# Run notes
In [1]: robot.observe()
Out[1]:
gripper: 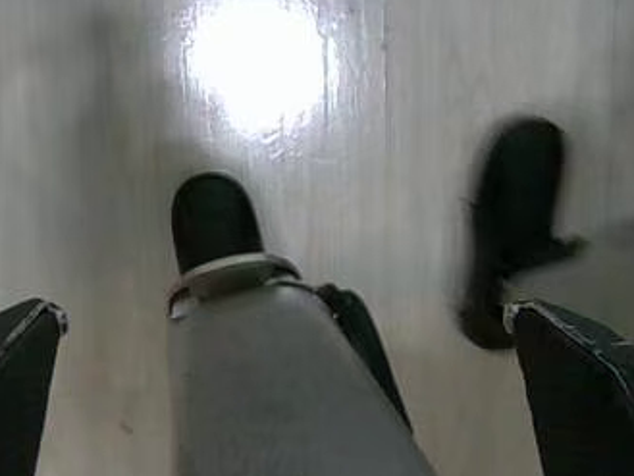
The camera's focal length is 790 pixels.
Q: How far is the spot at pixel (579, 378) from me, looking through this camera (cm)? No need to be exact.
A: about 10 centimetres
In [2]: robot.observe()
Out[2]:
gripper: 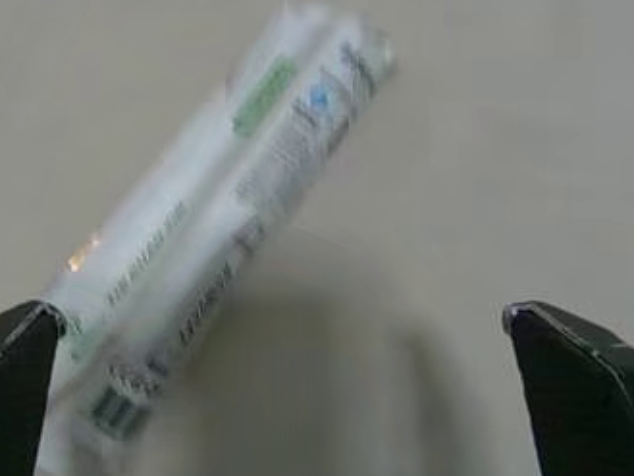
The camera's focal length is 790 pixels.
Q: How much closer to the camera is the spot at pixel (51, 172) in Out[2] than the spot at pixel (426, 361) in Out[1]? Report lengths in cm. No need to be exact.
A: 46 centimetres
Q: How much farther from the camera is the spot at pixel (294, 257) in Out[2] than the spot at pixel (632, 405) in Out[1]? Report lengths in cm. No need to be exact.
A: 12 centimetres
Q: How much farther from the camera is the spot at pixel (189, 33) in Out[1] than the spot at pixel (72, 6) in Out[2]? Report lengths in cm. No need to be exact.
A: 35 centimetres
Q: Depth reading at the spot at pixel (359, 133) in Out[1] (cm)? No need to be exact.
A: about 63 centimetres
